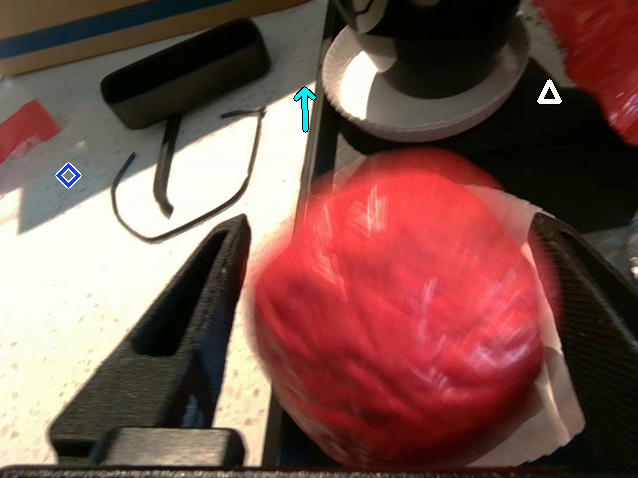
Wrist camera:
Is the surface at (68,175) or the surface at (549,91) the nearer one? The surface at (549,91).
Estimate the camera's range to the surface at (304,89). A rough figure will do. 0.27 metres.
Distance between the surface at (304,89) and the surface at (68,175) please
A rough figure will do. 0.17 metres.
